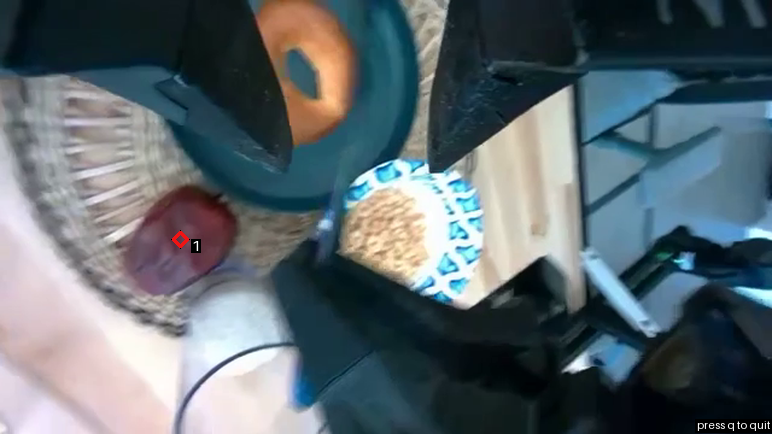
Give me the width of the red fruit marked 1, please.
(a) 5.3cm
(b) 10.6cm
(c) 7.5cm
a
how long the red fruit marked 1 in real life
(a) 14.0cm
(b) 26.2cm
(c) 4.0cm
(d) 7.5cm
d
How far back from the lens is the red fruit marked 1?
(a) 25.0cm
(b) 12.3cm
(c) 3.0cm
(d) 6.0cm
a
